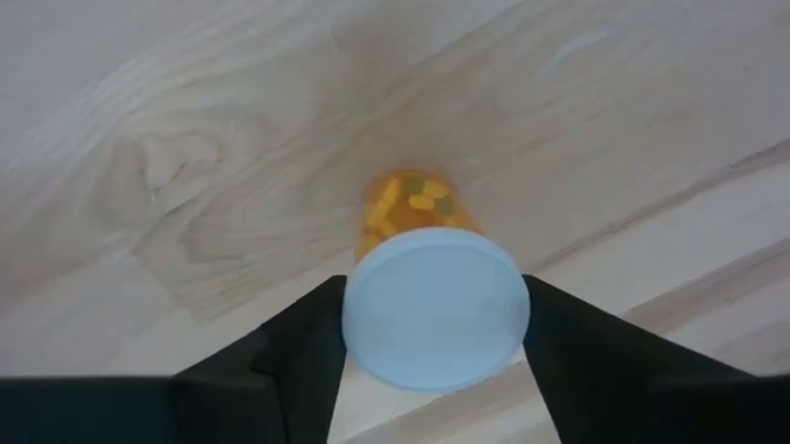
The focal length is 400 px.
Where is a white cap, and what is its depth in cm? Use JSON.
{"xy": [437, 296], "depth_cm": 9.0}
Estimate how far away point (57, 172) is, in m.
0.138
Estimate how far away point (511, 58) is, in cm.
13.7
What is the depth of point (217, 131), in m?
0.138
